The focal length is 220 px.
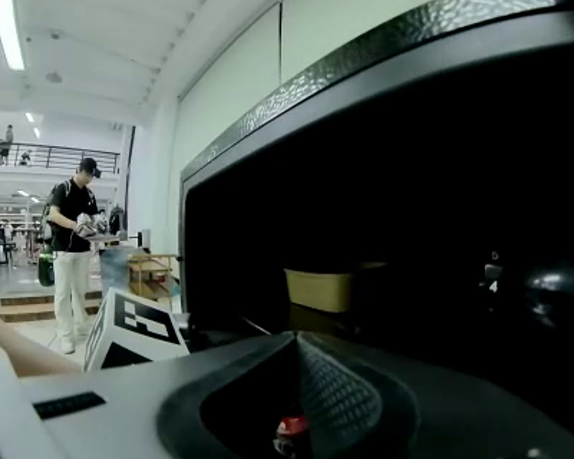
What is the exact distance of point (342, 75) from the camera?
0.283ft

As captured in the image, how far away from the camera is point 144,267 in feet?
5.33

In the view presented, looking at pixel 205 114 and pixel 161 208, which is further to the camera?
pixel 161 208

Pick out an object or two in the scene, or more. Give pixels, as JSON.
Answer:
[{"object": "ceiling lamp", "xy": [6, 22]}]

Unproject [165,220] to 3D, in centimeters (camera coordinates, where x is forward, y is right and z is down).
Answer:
(229.2, -137.6, -10.4)

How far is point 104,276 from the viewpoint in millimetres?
1804

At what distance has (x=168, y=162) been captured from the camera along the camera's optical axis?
7.484 feet

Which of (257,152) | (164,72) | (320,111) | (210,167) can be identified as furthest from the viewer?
(164,72)

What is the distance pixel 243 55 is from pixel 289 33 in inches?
19.73

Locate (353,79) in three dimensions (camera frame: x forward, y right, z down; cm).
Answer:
(8.2, 2.9, -6.7)

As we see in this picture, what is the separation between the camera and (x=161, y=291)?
1787 millimetres

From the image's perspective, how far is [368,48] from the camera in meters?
0.07

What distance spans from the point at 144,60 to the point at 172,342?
3.13 metres

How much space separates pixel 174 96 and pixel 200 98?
757 mm

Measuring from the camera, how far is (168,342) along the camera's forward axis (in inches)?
5.81

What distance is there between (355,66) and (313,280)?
0.21 metres

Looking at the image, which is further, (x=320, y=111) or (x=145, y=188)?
(x=145, y=188)

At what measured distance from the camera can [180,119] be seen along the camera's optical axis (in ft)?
7.38
